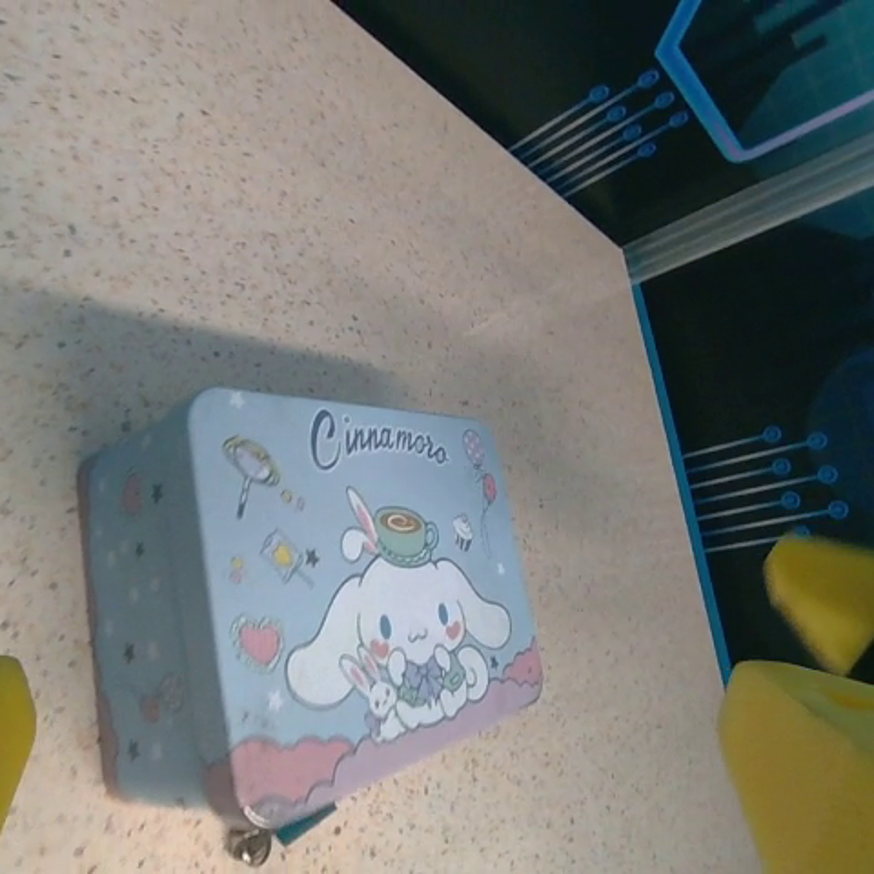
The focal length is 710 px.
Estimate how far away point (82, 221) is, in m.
0.292
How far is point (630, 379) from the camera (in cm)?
74.2
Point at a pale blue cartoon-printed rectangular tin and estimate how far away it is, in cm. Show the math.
Position in the image: (310, 609)
Opposite edges: (294, 397), (329, 802)
Size in pixels = sqrt((329 - 294)^2 + (802 - 397)^2) = 407 px
True size: about 12.8 cm
Depth = focal length * true size / size in pixels = 710 * 12.8 / 407 = 22.3 cm
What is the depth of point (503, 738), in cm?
40.6
